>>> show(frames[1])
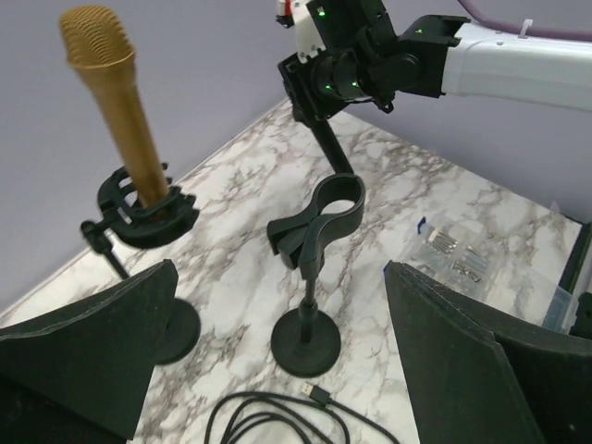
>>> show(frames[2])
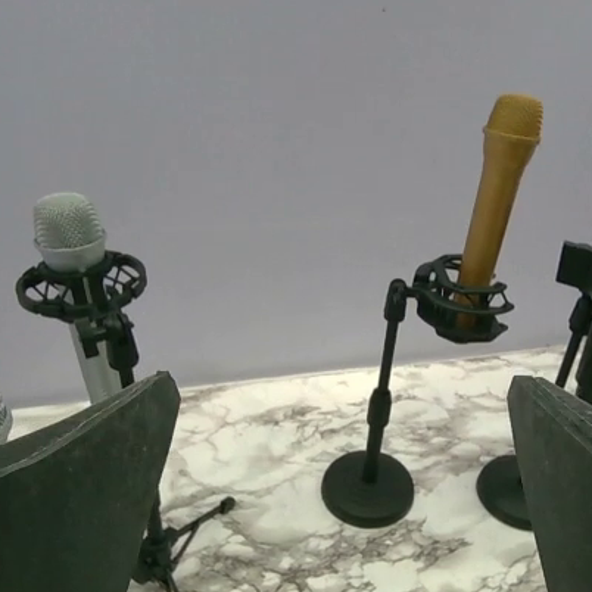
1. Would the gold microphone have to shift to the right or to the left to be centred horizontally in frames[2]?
left
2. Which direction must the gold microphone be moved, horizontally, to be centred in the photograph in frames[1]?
right
